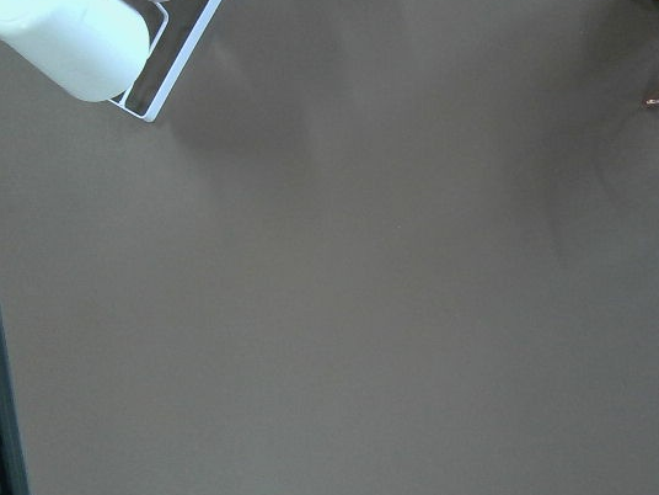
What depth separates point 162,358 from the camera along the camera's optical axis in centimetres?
48.2

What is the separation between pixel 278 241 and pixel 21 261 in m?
0.23

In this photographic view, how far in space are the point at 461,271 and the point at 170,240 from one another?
0.790ft

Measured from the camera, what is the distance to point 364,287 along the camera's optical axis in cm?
45.4

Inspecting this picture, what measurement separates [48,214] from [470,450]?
1.317 ft

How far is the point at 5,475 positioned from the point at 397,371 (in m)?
1.23

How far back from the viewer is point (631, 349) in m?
0.42

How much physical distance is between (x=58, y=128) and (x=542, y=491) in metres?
0.49

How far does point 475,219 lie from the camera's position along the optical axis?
0.44 meters

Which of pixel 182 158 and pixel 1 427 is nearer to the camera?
pixel 182 158

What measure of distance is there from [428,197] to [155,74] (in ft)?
0.82

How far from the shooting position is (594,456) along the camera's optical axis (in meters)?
0.42

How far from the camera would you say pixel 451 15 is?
0.45 meters

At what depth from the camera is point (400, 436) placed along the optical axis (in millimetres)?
445

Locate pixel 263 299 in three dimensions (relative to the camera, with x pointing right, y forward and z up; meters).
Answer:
(-0.053, 0.468, -0.043)

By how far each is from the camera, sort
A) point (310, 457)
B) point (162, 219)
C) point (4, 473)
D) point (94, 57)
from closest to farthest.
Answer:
point (94, 57) < point (310, 457) < point (162, 219) < point (4, 473)

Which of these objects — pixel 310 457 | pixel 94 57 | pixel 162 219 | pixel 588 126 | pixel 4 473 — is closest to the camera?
pixel 94 57

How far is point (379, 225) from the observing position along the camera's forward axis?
17.85 inches

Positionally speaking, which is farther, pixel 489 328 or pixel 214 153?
pixel 214 153

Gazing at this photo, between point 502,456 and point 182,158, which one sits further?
point 182,158

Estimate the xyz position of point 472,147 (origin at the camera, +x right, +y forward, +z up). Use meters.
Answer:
(0.112, 0.442, 0.078)

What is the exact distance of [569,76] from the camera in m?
0.43

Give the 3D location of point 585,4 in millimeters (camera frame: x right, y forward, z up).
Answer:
(198, 430, 187)
